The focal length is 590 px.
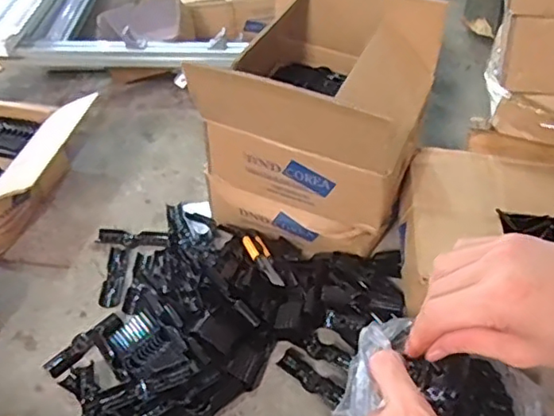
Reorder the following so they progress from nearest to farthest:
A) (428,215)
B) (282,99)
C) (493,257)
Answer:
(493,257)
(282,99)
(428,215)

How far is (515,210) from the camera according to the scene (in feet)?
3.140

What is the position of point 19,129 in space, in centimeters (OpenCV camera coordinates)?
(-49.8, -15.3, 117.4)

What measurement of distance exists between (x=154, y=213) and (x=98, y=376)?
0.356 m

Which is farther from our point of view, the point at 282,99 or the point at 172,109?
the point at 172,109

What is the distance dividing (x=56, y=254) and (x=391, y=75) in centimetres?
67.2

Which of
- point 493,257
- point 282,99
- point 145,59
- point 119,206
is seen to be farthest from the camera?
point 145,59

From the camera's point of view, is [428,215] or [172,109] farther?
[172,109]

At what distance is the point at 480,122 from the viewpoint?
41.79 inches

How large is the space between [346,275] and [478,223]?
0.765ft

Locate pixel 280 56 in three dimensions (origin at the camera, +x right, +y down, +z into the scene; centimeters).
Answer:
(0.8, -28.1, 109.3)

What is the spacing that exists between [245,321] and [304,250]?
207 millimetres

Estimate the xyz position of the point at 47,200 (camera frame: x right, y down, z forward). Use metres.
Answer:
(-0.447, -0.014, 1.180)

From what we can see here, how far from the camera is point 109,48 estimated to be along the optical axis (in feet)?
4.354

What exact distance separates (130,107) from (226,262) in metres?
0.568

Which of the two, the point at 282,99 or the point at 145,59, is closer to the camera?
the point at 282,99

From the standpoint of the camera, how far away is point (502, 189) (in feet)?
3.278

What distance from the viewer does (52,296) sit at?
3.386ft

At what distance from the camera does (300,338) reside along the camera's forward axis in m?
0.933

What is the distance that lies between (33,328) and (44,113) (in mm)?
437

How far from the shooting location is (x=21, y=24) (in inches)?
52.20

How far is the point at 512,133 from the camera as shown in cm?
102.9

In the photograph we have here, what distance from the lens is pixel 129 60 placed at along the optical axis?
132.8cm
